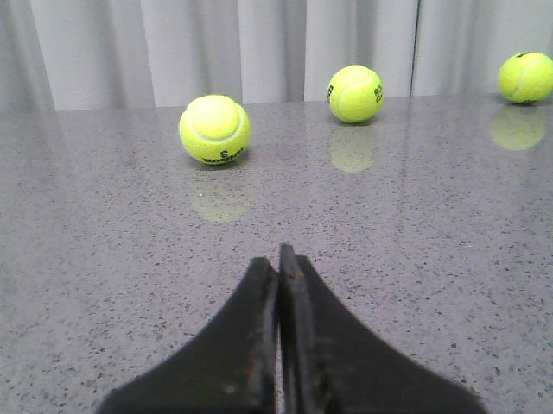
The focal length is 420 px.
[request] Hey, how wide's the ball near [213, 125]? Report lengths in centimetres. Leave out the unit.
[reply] 7.0
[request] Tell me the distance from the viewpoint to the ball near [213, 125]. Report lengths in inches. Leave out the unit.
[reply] 15.9
